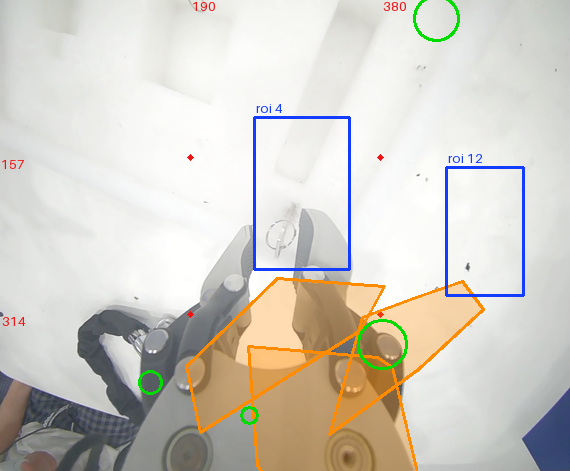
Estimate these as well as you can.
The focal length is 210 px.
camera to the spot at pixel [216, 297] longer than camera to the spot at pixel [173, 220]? no
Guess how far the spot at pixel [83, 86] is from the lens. approx. 5.8 inches
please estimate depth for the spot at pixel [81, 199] approx. 7.8 inches
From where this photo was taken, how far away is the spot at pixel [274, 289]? approx. 8.3 inches
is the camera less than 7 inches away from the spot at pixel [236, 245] yes
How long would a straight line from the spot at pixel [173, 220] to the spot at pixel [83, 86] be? approx. 4.7 inches
